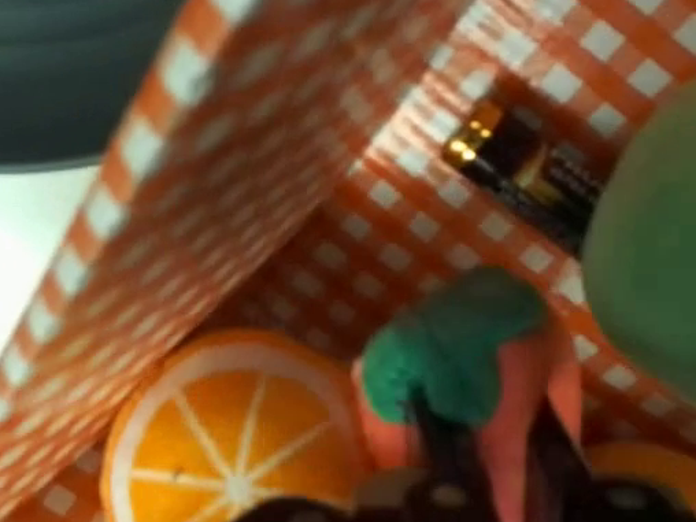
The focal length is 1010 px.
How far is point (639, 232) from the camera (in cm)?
15.1
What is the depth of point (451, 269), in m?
0.209
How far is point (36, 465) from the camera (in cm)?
17.6
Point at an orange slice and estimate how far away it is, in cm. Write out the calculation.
Pixel: (233, 435)
Edge pixels: (101, 481), (350, 395)
Apparent size = √((350 - 101)² + (481 - 395)²) = 263 px
True size ≈ 4.8 cm
Depth = focal length × true size / apparent size = 1010 × 4.8 / 263 = 18.4 cm
